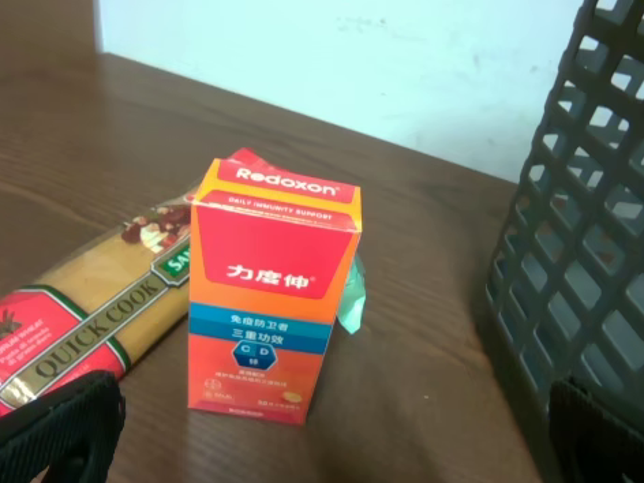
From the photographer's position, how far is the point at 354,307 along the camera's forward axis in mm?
328

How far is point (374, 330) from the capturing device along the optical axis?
334mm

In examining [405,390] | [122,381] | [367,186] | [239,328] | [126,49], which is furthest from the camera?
[126,49]

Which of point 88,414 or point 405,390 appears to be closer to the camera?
point 88,414

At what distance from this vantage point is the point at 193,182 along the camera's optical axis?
1.476 feet

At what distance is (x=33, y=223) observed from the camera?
35.9cm

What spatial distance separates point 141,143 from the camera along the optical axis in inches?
19.28

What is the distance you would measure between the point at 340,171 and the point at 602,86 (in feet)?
1.071

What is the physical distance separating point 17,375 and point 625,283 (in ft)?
0.984

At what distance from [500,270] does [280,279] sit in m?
0.205

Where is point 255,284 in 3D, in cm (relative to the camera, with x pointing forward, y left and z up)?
(19.6, 2.9, -1.9)

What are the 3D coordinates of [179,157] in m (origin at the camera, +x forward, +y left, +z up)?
(0.481, 0.153, 0.090)

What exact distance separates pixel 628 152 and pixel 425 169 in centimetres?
36.8

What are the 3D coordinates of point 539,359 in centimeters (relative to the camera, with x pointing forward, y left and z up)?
(26.9, -13.5, -7.3)

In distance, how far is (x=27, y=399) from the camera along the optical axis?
22.1cm

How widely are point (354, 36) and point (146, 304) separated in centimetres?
44.2

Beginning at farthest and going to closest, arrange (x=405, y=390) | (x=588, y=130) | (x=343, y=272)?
(x=405, y=390) → (x=588, y=130) → (x=343, y=272)

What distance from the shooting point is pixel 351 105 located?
2.013 ft

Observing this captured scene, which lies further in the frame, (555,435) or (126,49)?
(126,49)

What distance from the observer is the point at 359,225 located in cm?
18.1

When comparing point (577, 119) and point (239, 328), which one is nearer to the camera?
point (239, 328)

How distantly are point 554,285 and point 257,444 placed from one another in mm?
194

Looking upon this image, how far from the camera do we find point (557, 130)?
26.5 cm
